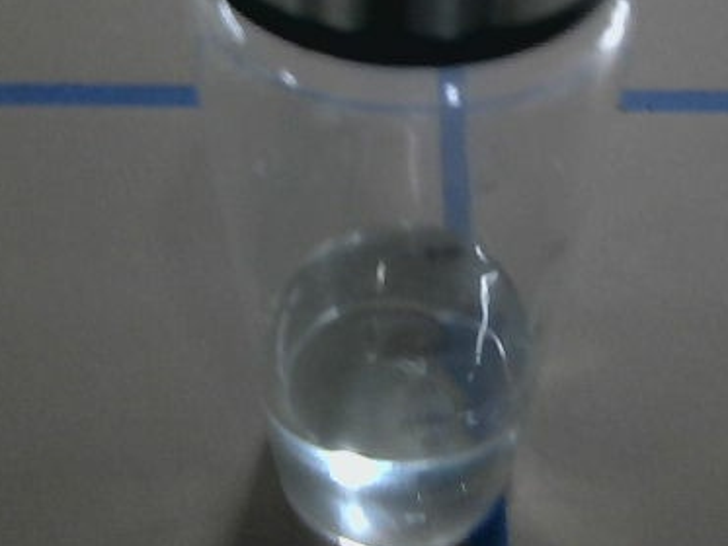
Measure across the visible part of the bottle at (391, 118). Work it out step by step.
Real span ≈ 12.7 cm
Endpoints: (205, 118), (594, 118)
Apparent span = 594 − 205 = 389 px
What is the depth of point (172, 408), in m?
0.225
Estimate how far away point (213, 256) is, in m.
0.256
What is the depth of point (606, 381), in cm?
23.7
